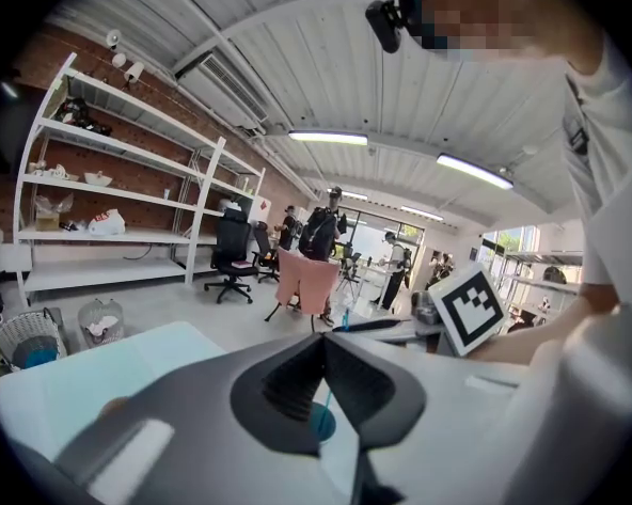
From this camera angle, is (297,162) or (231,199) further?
(297,162)

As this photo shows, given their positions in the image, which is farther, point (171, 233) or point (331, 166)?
point (331, 166)

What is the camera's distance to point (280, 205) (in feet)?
14.278

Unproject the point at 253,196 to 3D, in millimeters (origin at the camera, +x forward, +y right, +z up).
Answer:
(2533, -1044, 935)

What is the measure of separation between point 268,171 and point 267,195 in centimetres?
58.6

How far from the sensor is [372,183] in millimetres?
3731

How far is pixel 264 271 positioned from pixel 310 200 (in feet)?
10.208

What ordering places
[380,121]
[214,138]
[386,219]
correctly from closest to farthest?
[380,121], [214,138], [386,219]

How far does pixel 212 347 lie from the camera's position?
1.263ft

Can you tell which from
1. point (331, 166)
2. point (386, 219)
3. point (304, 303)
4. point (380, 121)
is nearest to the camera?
point (304, 303)

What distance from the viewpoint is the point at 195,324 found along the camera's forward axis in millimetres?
1201

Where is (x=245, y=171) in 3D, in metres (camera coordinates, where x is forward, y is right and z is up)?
(2.489, -1.219, 1.404)

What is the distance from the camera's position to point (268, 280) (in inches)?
114.87

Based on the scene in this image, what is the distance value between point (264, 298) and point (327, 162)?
323.5 cm

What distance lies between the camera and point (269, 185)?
3.700 meters

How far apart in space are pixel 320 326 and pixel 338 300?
4.045 ft

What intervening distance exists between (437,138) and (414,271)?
3.983 metres

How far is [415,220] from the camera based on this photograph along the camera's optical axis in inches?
163.78

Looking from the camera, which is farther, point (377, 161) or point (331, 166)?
point (331, 166)

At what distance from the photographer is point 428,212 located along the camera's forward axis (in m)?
3.622

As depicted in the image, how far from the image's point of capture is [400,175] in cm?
300.2

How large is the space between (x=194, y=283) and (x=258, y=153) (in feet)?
9.133

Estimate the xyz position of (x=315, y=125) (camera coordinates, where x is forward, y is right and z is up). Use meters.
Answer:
(2.248, -0.011, 2.079)
